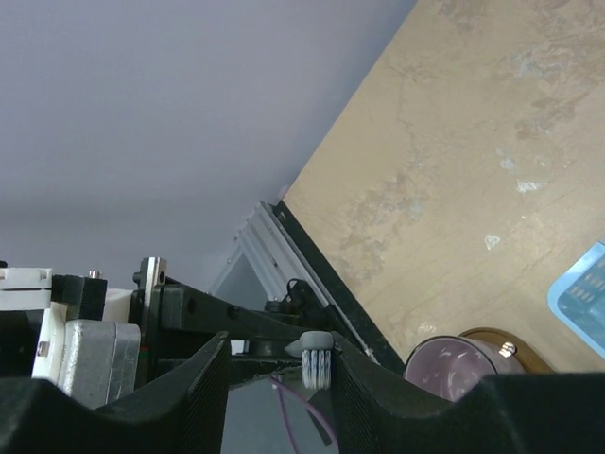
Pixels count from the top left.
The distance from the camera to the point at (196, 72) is 57.9 cm.
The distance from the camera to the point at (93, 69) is 51.4 cm.
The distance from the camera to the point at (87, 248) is 67.3 cm.
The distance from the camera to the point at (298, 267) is 68.3 cm.
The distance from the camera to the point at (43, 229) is 61.4 cm.
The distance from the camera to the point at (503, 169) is 48.3 cm.
